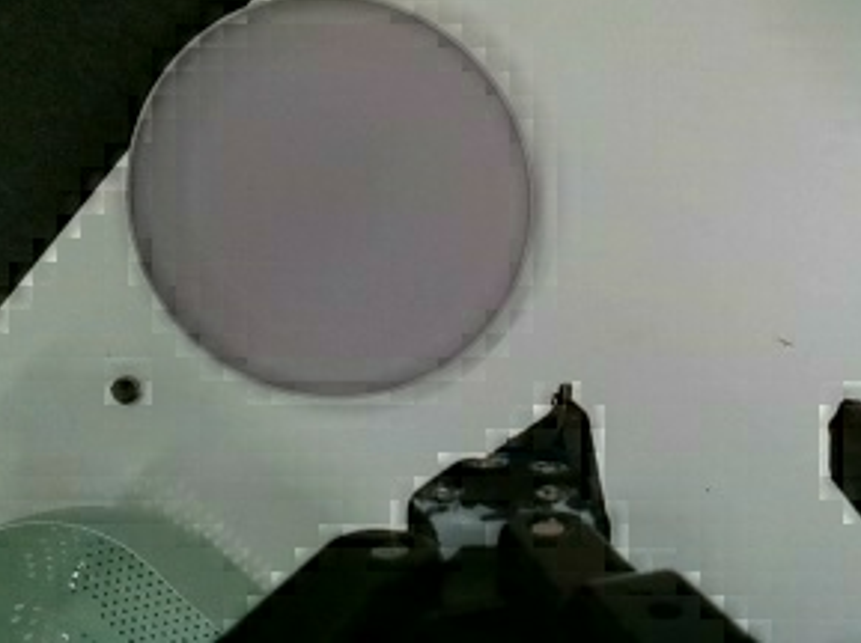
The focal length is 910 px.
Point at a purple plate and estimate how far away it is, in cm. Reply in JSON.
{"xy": [329, 189], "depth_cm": 48.7}
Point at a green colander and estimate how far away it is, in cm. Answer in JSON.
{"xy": [70, 584], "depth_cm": 46.5}
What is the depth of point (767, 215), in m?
0.51
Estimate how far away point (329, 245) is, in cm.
48.8
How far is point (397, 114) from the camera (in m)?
0.49
